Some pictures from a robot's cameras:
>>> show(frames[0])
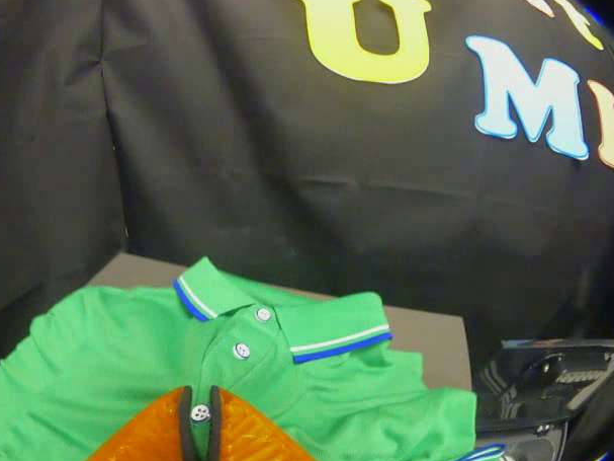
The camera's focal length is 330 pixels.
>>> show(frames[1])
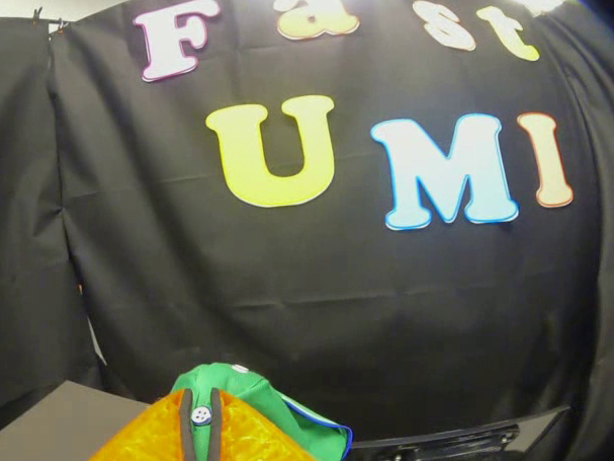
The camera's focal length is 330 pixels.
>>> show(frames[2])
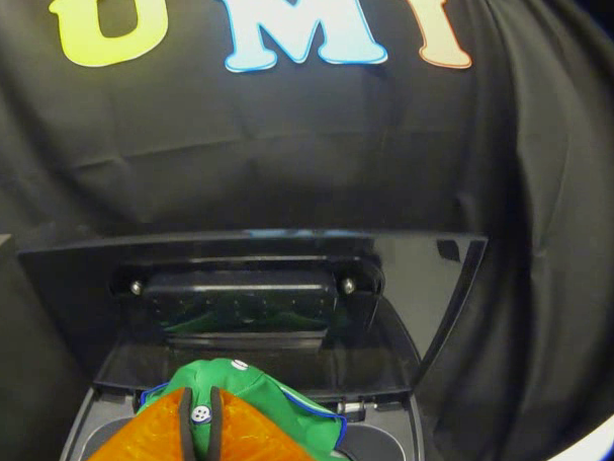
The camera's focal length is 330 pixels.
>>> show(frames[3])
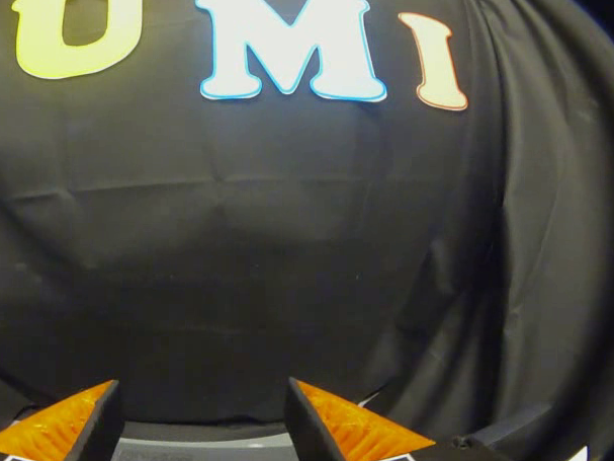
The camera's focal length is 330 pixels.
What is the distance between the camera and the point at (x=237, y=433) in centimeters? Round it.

89 cm.

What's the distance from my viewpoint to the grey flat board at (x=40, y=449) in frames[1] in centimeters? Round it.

23 cm.

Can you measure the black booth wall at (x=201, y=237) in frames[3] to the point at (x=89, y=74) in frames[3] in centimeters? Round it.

46 cm.

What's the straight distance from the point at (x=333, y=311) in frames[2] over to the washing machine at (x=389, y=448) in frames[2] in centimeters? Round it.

20 cm.

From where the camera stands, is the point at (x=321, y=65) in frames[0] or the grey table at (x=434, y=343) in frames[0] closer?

The grey table at (x=434, y=343) in frames[0].

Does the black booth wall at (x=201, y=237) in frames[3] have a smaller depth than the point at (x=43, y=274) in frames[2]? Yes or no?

No.

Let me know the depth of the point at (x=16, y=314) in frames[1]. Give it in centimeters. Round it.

59 cm.

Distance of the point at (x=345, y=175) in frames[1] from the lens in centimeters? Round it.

83 cm.

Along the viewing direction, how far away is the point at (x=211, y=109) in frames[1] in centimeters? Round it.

80 cm.

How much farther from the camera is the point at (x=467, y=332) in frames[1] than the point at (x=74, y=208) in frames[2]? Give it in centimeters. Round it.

12 cm.

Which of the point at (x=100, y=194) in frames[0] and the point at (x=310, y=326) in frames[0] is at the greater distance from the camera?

The point at (x=100, y=194) in frames[0].

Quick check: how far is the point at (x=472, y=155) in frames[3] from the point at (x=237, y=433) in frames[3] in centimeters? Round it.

119 cm.

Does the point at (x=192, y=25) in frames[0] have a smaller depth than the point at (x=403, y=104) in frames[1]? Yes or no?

Yes.

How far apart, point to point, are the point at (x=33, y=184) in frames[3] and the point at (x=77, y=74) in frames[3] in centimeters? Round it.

28 cm.

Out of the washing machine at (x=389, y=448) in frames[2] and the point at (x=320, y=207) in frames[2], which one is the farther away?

The point at (x=320, y=207) in frames[2].

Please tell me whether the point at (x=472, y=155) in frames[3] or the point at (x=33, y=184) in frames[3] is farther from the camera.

The point at (x=472, y=155) in frames[3].

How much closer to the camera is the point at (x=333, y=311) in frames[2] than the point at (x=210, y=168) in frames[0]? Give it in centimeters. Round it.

53 cm.

